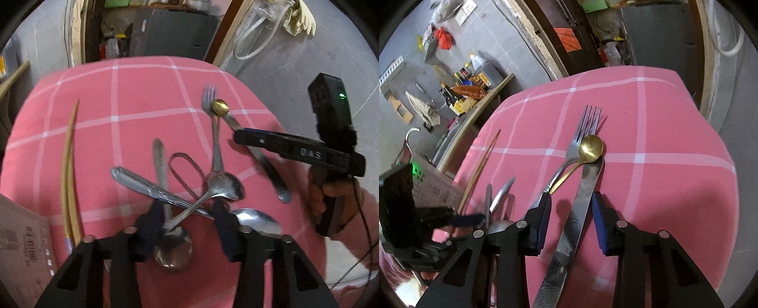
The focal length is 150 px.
true distance the gold spoon seen at <590, 148> to the knife seen at <580, 213>: 6.1cm.
Distance (the surface at <525, 45>, the pink table seen at <663, 133>): 66.9cm.
the surface at <594, 89>–the surface at <558, 73> distance: 53.0cm.
greater camera distance (the surface at <525, 45>, the knife seen at <580, 213>): The surface at <525, 45>.
